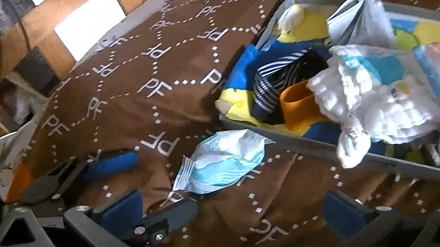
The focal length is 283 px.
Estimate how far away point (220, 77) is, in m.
0.337
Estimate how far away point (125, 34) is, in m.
0.427
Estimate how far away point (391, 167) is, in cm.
22.1
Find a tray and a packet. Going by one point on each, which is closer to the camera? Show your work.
Tray: at (400, 164), depth: about 21.0 cm
Packet: at (225, 164), depth: about 25.1 cm
Compare the depths: 21.0 < 25.1
Closer to the camera: tray
